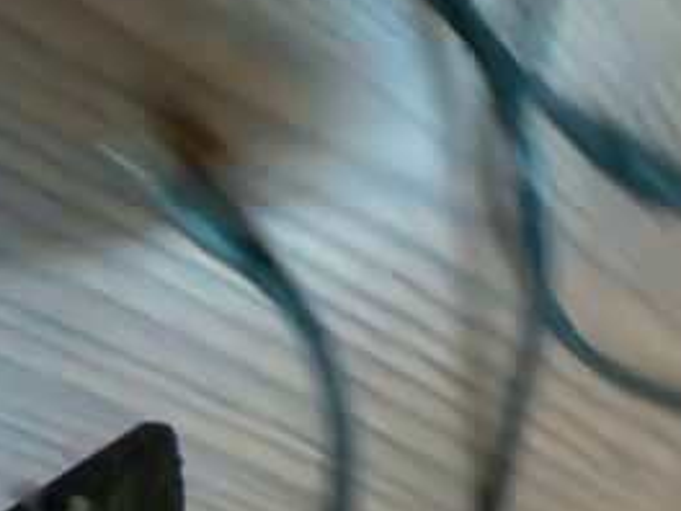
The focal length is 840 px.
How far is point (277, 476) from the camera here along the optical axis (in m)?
0.20

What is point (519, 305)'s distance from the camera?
198 mm

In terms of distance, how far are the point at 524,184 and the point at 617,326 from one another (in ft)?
0.16

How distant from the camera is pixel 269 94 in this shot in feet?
0.54

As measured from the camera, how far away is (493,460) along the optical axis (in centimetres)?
21.5

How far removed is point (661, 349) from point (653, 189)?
0.152 feet

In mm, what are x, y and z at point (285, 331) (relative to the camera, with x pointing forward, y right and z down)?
(187, -11, 16)

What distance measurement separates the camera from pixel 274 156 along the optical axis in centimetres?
17.1

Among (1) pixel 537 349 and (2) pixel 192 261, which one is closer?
(2) pixel 192 261

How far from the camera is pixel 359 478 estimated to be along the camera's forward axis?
20.7cm

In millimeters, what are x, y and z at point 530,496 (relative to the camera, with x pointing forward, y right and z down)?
(223, 51, 64)

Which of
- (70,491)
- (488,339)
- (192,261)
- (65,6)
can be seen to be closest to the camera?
(70,491)

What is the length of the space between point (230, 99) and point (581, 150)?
7.9cm

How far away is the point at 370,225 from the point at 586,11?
6.6cm

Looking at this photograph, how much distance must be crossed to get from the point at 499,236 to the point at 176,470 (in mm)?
107

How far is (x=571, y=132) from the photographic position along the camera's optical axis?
0.600ft

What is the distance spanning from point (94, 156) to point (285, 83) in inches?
1.48

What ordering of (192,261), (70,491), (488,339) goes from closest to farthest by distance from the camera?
(70,491), (192,261), (488,339)

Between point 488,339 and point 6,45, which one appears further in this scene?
point 488,339

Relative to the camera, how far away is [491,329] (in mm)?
199

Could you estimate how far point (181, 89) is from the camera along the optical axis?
0.16 m

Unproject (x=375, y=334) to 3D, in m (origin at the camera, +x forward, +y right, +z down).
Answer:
(0.192, 0.008, 0.017)

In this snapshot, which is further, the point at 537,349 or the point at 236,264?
the point at 537,349
